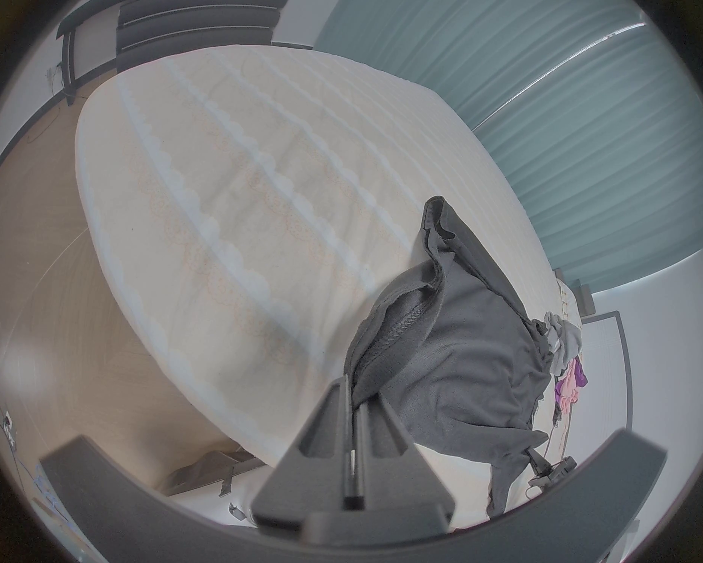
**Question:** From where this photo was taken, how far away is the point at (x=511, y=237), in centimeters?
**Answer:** Around 48.3 centimeters.

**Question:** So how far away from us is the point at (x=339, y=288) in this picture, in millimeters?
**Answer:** 164 millimeters.

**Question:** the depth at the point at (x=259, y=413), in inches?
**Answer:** The camera is 4.3 inches from the point at (x=259, y=413).

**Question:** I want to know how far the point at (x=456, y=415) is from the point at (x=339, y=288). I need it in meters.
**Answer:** ~0.196 meters

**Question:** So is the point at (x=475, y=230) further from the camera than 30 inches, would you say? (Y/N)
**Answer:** N

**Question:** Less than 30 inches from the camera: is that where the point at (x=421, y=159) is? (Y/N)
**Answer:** Y

